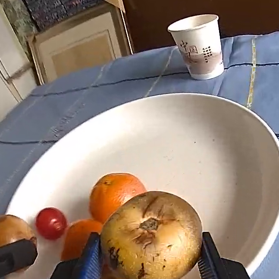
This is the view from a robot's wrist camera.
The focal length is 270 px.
Query: How far is the yellow-brown blemished fruit located at column 152, row 245 from where the picture was taken?
Result: 9.5 centimeters.
Query: How far is the point at column 169, row 70 from where the picture was taken?
Result: 44.3 centimeters.
Query: How far is the point at column 245, row 138 from where the picture was taken?
Result: 21.9 centimeters.
Query: How far is the point at column 64, row 204 from where the picture was taken?
Result: 26.4 centimeters.
